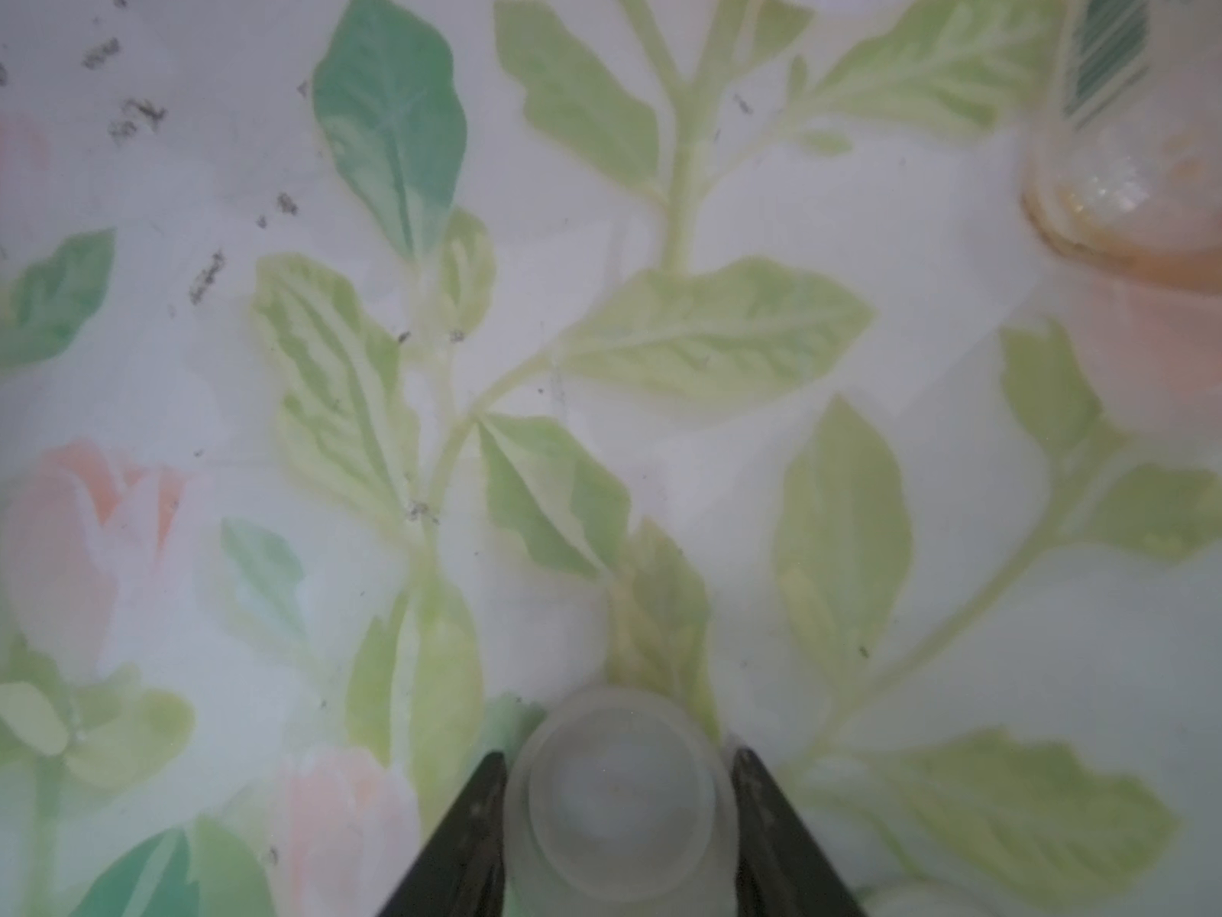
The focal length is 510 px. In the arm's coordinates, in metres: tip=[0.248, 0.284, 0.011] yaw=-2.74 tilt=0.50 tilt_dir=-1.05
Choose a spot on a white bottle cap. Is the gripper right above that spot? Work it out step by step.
White bottle cap: pixel (617, 800)
Going straight down, the gripper lands at: (621, 772)
Gap right in the image ~ -0.001 m
Gap up in the image ~ -0.004 m
Image right, in the arm's axes = (cos(yaw), sin(yaw)) = (cos(-2.74), sin(-2.74)) = (-0.920, -0.391)
Image up, in the arm's axes = (-sin(yaw), cos(yaw)) = (0.391, -0.920)
Move = gap right * image right + gap up * image up = -0.001 * (-0.920, -0.391) + (-0.004) * (0.391, -0.920) = (-0.001, 0.004) m
Target = tip + move = (0.248, 0.284) + (-0.001, 0.004) = (0.247, 0.288) m
Distance to move = sqrt((-0.001)**2 + 0.004**2) = 0.004 m
Lined up (within 0.02 m)? 0.004 < 0.02, so yes
